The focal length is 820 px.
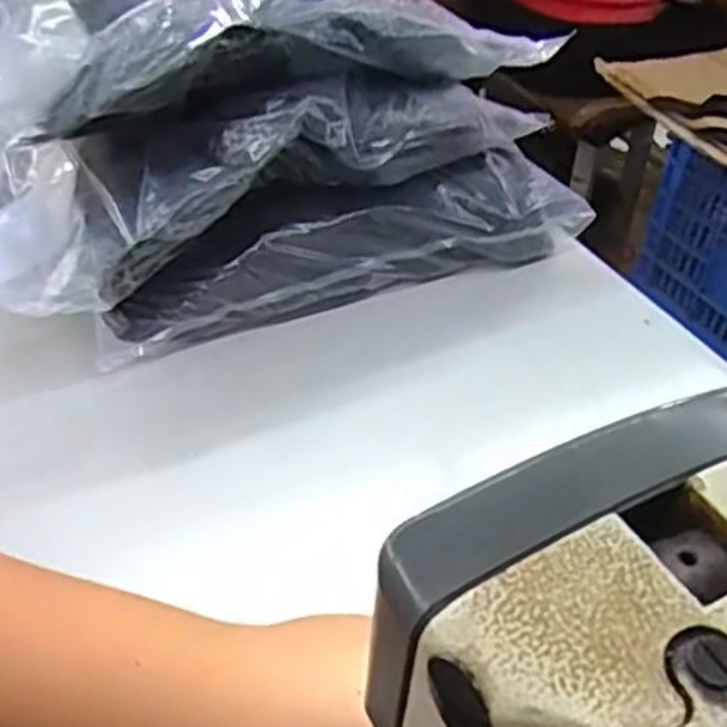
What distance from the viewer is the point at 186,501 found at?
0.43 meters

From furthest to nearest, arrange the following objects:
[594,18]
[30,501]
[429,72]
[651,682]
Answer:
[594,18] → [429,72] → [30,501] → [651,682]

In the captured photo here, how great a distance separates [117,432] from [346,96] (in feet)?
0.77

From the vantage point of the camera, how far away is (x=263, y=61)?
46.5 cm

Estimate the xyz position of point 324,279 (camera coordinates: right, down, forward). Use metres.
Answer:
(-0.023, -0.050, 0.506)

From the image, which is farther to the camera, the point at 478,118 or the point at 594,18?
the point at 594,18

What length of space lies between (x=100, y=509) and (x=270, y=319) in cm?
15.5

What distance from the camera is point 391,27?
471mm

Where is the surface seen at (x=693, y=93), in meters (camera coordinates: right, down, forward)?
(0.473, -0.383, 1.187)

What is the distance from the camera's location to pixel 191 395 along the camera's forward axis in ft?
1.54

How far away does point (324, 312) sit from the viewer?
529mm

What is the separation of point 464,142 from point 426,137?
3.8cm

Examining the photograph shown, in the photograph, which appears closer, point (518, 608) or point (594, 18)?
point (518, 608)

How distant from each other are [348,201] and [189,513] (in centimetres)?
20.5

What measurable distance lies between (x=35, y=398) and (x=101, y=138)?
0.15 metres

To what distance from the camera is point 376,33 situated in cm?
47.0

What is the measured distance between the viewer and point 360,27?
0.47m

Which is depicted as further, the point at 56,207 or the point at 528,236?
the point at 528,236

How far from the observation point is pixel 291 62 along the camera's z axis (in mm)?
475

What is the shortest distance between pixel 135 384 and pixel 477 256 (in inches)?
9.29

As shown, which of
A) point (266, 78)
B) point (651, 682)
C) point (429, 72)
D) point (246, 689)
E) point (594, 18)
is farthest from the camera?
point (594, 18)

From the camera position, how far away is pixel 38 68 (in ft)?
1.39

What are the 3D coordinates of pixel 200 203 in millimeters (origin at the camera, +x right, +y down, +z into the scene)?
(-83, -81, 433)
